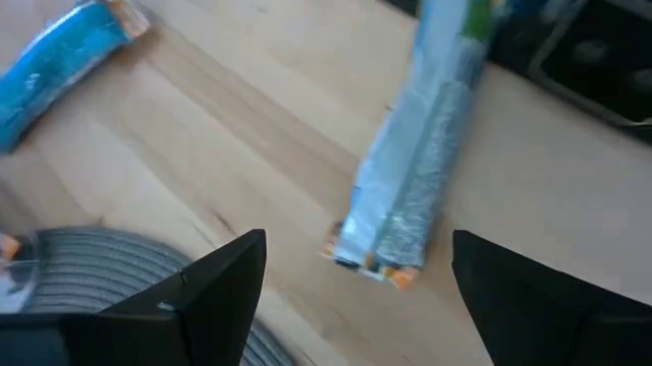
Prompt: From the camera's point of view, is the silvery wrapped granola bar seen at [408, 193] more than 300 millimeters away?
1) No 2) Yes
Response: 1)

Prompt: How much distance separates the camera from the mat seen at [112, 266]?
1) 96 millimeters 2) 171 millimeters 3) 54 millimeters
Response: 2)

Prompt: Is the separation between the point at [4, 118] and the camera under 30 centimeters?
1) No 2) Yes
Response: 2)

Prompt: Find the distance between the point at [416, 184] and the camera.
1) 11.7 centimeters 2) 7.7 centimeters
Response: 1)

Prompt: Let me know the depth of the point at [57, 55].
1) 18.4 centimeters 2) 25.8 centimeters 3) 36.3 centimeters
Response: 1)

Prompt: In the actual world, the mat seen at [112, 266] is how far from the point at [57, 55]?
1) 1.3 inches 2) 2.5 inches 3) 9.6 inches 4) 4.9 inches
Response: 4)

